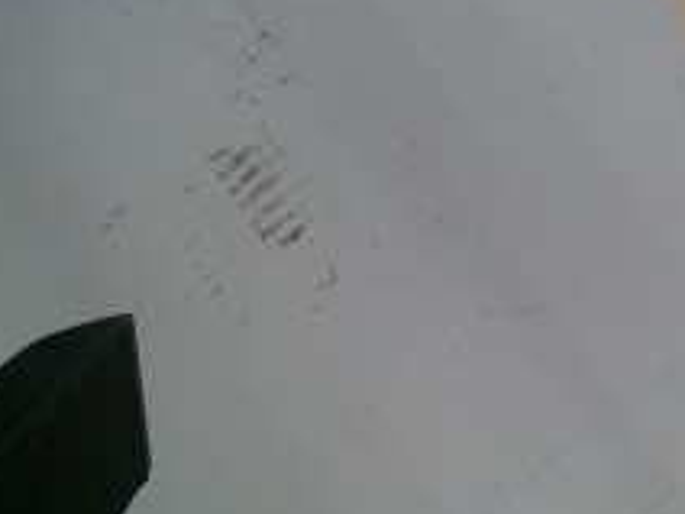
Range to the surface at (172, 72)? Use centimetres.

I'd estimate 44.0 cm.

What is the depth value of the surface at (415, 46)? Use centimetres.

Looks like 42.8 cm.

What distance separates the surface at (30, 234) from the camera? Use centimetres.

I'd estimate 43.1 cm.

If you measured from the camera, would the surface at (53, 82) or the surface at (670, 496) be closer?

The surface at (670, 496) is closer to the camera.

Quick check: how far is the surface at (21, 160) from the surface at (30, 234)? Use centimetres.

approx 4.6 cm

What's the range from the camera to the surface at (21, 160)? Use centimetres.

Depth: 44.0 cm.

